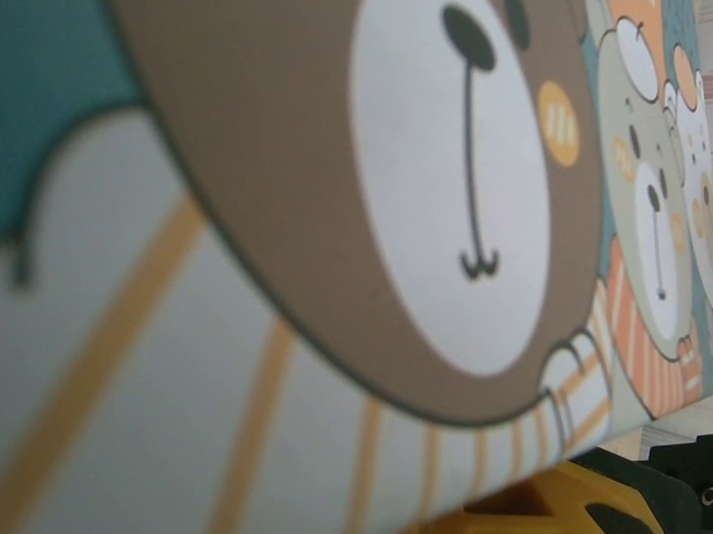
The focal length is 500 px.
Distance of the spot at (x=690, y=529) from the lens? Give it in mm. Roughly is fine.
108 mm
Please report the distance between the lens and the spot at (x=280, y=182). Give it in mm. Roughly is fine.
40 mm
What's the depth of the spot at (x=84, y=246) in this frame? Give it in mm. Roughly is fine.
32 mm
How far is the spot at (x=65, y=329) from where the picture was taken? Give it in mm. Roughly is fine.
31 mm
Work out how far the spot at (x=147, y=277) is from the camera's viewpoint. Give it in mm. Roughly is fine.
34 mm
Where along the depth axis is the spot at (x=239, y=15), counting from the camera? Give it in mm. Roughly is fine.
39 mm
